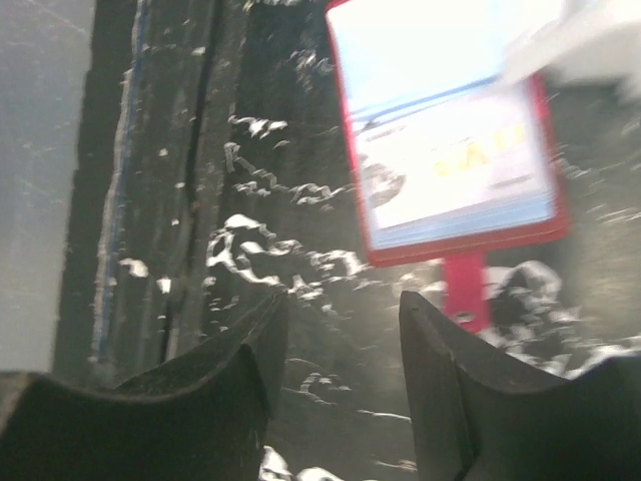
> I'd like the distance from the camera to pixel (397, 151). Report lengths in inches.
9.0 in
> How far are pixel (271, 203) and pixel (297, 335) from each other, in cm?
8.4 cm
